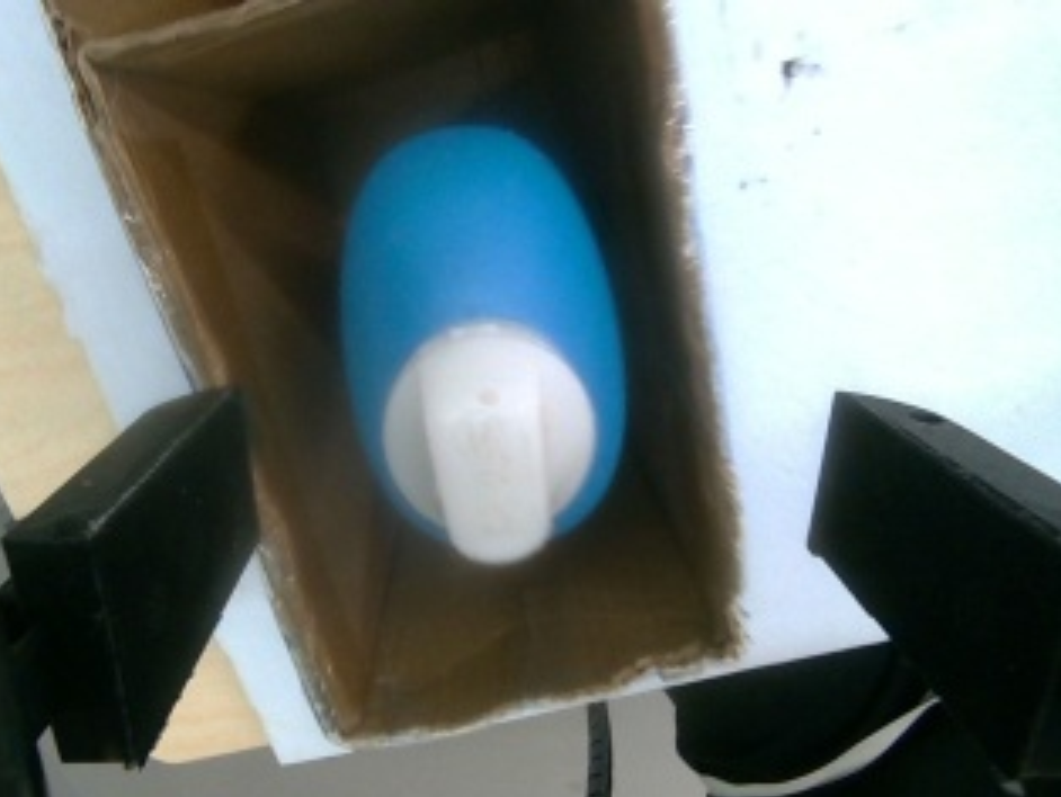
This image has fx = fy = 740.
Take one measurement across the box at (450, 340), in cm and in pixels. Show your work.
Physical span ≈ 9.8 cm
Edges: (195, 374), (701, 307)
Span in pixels = √((701 - 195)² + (374 - 307)²) = 510 px
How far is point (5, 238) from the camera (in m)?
0.316
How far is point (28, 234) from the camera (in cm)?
31.5
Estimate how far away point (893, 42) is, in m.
0.264
